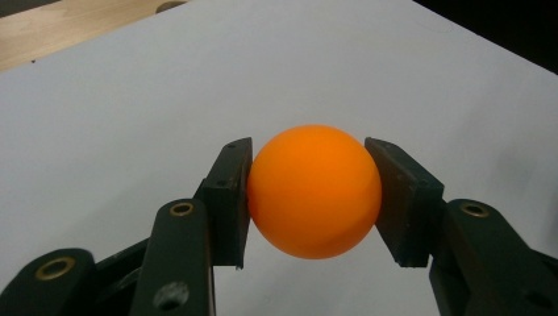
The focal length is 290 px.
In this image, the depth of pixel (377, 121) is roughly 24.6 cm.
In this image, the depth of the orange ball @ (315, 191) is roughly 7.8 cm.
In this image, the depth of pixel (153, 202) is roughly 17.7 cm.
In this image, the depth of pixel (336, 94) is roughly 25.7 cm.
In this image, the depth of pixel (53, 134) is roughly 19.2 cm.
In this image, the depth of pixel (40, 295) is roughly 5.0 cm.
